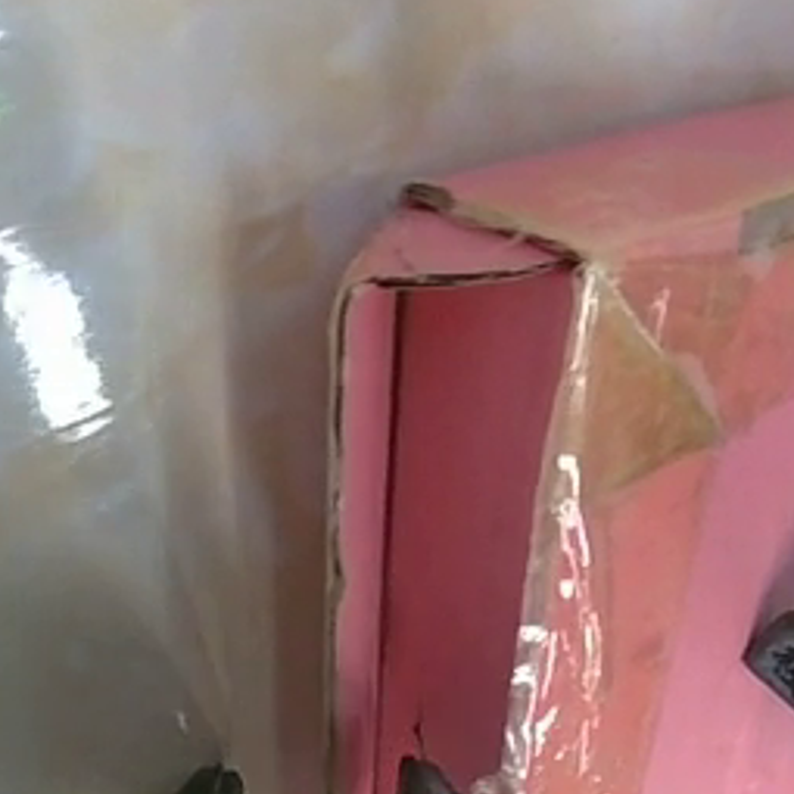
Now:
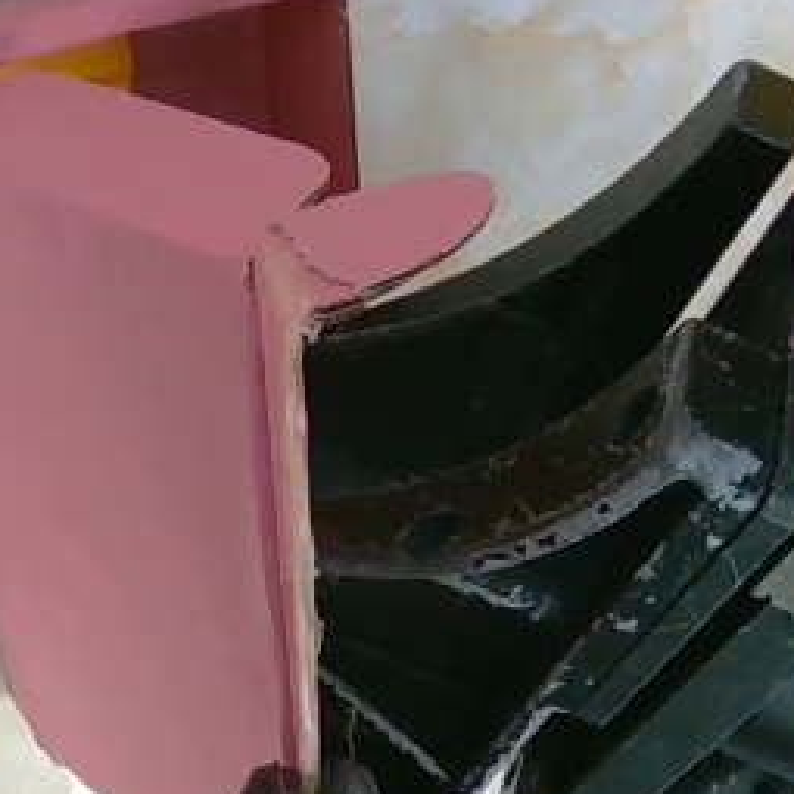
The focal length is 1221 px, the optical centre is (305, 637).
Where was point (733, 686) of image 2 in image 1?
moved
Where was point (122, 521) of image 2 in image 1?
out of view
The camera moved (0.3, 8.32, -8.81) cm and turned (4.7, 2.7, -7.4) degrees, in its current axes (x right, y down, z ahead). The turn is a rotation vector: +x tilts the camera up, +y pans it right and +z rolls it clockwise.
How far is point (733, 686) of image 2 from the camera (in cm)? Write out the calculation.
Same point in image 1: it moved, so can't triangulate
Depth ≈ 15.6 cm
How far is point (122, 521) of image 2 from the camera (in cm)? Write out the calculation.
Same point in image 1: out of view, so can't triangulate
Depth ≈ 16.5 cm
